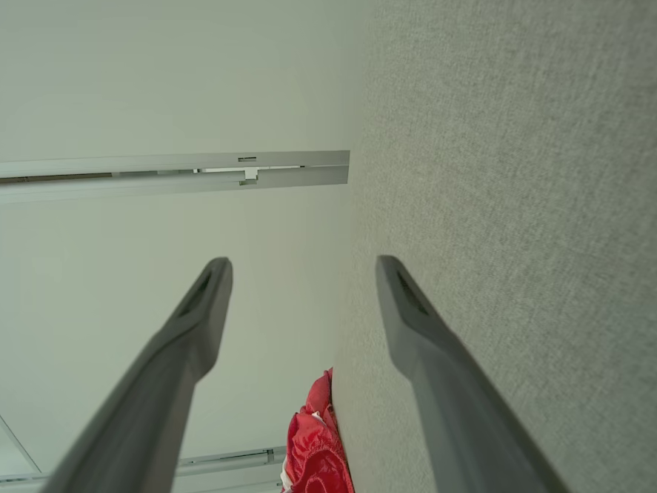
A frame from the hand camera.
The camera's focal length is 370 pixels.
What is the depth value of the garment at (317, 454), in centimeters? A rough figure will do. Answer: About 54 centimeters.
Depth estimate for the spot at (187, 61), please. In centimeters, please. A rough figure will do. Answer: About 60 centimeters.
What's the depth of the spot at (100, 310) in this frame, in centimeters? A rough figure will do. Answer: About 81 centimeters.
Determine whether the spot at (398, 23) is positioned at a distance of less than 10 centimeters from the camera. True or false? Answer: False.
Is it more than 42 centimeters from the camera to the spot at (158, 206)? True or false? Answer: True.
